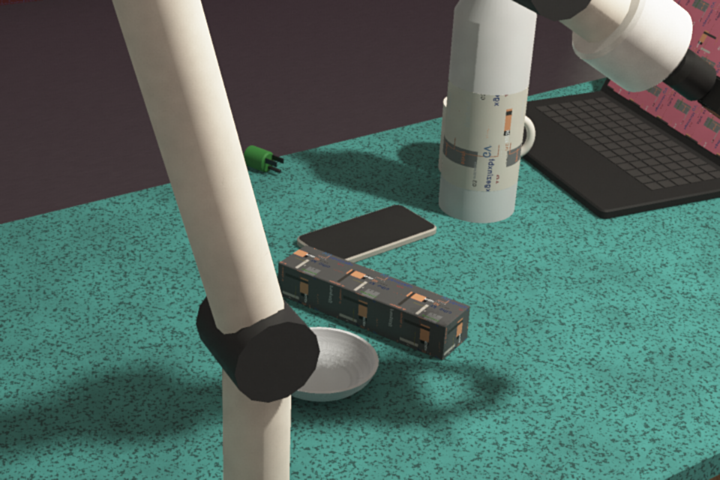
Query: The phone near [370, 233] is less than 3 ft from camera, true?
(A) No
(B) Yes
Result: A
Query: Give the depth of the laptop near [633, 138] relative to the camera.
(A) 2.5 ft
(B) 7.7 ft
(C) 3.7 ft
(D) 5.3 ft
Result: D
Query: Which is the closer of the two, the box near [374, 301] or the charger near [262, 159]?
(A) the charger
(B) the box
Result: B
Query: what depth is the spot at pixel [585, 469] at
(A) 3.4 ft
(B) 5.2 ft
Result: A
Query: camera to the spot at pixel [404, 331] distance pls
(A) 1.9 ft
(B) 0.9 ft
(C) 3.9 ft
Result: C
